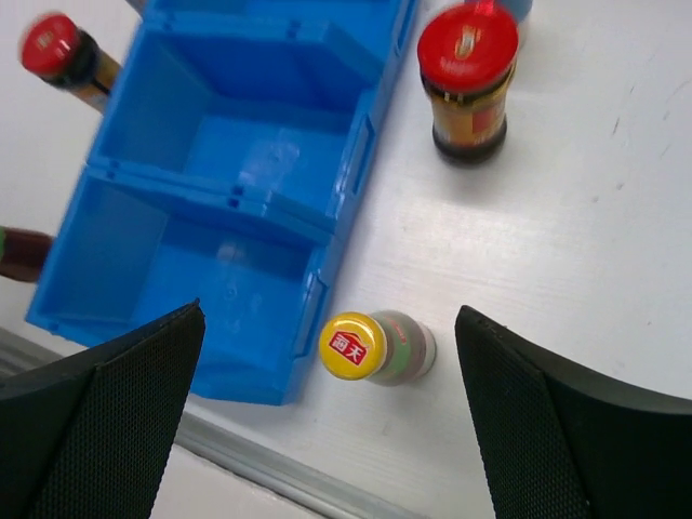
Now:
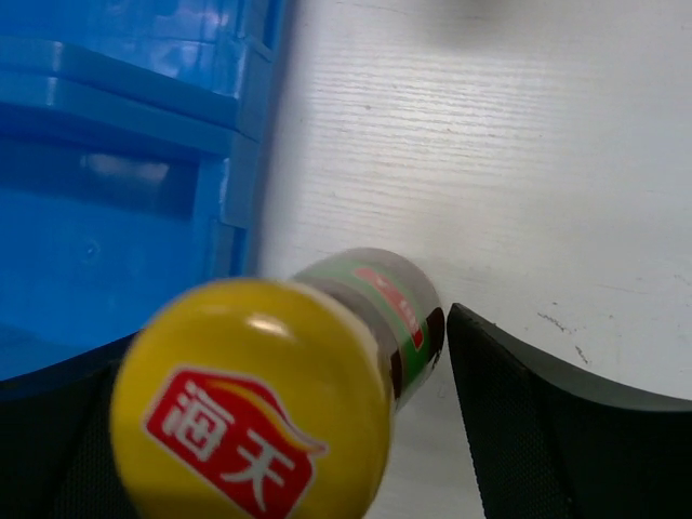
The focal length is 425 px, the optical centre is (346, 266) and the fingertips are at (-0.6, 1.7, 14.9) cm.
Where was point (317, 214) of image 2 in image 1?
[369, 285]
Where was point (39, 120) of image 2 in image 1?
[242, 219]
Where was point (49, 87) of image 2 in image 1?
[263, 208]
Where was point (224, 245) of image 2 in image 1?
[316, 294]
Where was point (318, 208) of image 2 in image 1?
[370, 281]
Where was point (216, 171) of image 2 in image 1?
[321, 254]
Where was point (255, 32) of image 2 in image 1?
[349, 185]
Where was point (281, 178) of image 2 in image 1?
[351, 263]
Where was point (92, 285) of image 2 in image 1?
[228, 312]
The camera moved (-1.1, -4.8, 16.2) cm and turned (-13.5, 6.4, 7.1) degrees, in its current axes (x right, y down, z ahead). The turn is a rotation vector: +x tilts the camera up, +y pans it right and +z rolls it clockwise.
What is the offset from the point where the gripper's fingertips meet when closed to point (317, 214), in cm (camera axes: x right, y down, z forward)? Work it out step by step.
Same point in image 1: (369, 285)
Lens distortion: small
With the camera's turn undone = (369, 285) rotated by (13.5, -6.4, -7.1) degrees = (317, 184)
Shift in y = 184 − 214 = -30 px
Pixels from centre = 184 − 266 = -82 px
Depth = (focal length × move down − pixels from centre × move ahead) ÷ shift = (425 × (-4.8) − (-82) × 16.2) ÷ (-30) = (-2040 − (-1328.4)) ÷ (-30) = -711.6 ÷ (-30) = 23.7 cm
Right of the camera = (x − centre x) × depth ÷ focal length = (317 − 346) × 23.7 ÷ 425 = -1.6 cm
Down from the camera = (y − centre y) × depth ÷ focal length = (214 − 266) × 23.7 ÷ 425 = -2.9 cm
Offset = (right, down, depth) − fingertips = (-1.6, -2.9, 23.7) − (-0.6, 1.7, 14.9) = (-1.0, -4.6, 8.8) cm
Between the fingers? no
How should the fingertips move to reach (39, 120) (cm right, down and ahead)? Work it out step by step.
Same point in image 1: (242, 219)
Lens distortion: small
With the camera's turn undone = (242, 219) rotated by (13.5, -6.4, -7.1) degrees = (171, 127)
Shift in x = 171 − 39 = 132 px
Pixels from centre = 171 − 346 = -175 px
Depth = (focal length × move right − pixels from centre × move ahead) ÷ shift = (425 × (-1.1) − (-175) × 16.2) ÷ 132 = (-467.5 − (-2835)) ÷ 132 = 2367.5 ÷ 132 = 17.9 cm
Right of the camera ≈ -13.1 cm
Down from the camera ≈ -6.3 cm
Offset = (right, down, depth) − fingertips = (-13.1, -6.3, 17.9) − (-0.6, 1.7, 14.9) = (-12.5, -8.0, 3.0) cm
Between the fingers? no
